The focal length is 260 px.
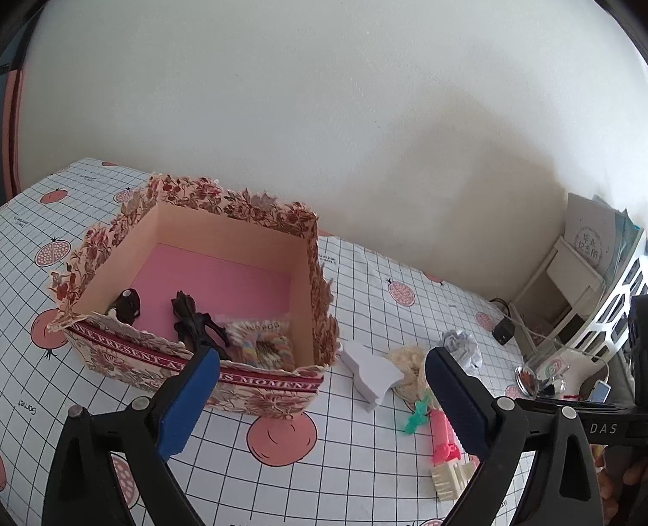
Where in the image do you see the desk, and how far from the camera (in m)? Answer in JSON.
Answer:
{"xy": [352, 485], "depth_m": 0.187}

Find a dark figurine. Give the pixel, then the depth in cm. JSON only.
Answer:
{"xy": [194, 321], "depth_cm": 24.6}

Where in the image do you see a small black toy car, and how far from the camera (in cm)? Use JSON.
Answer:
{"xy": [126, 305], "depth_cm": 21.9}

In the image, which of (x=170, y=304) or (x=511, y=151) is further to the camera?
(x=511, y=151)

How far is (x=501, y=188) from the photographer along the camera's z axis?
0.521m

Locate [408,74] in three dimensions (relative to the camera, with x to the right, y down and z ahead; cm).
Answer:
(17.4, -39.3, 41.7)

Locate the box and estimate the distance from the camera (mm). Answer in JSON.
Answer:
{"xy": [148, 356], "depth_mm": 146}

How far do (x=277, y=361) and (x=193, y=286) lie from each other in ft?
0.520

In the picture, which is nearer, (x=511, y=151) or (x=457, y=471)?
(x=457, y=471)

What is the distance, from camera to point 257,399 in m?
0.186

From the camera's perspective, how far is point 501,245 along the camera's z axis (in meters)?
0.602

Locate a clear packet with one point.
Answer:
[258, 336]

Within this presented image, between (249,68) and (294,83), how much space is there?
10.8 centimetres

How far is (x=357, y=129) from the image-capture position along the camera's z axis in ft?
1.627

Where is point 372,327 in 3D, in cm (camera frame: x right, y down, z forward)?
(7.4, 9.7, 38.4)

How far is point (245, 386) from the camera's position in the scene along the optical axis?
0.172m

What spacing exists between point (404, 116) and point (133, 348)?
0.580 meters

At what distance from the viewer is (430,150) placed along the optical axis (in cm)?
50.4

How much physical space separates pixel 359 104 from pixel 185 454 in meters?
0.616

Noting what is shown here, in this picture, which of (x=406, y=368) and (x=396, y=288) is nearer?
(x=406, y=368)

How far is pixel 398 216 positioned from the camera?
0.594 metres

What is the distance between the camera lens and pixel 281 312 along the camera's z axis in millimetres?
337
